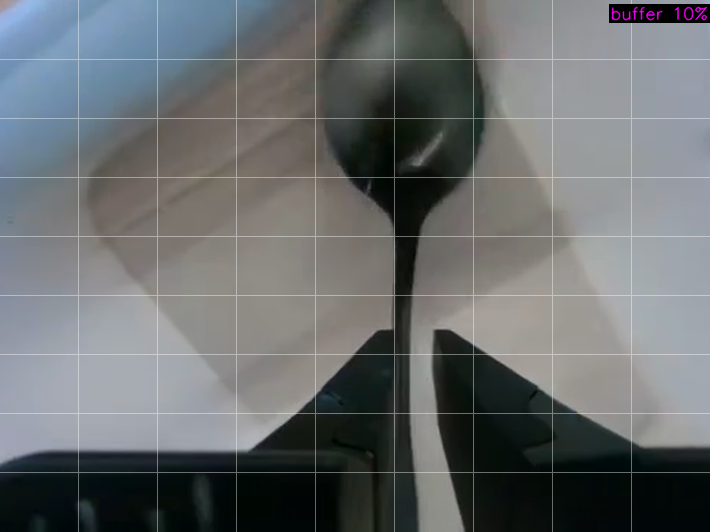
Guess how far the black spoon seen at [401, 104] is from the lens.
Depth: 0.115 m.

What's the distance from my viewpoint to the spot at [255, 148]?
Roughly 0.122 m from the viewpoint.

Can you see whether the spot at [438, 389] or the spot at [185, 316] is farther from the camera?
My answer is the spot at [185, 316].

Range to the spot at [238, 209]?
Looks like 0.126 m.

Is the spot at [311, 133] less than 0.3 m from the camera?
yes

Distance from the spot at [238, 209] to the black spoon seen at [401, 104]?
They're about 0.049 m apart.

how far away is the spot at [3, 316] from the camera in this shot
About 0.127 m.

